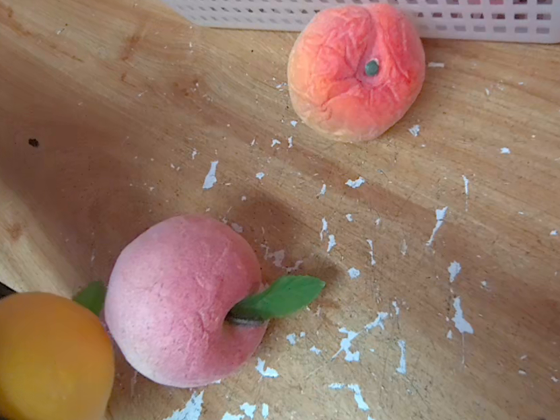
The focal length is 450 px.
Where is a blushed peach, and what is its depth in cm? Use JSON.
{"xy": [355, 73], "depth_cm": 21.9}
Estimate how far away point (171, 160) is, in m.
0.320
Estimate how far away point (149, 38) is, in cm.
38.5
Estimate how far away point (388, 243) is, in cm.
24.0
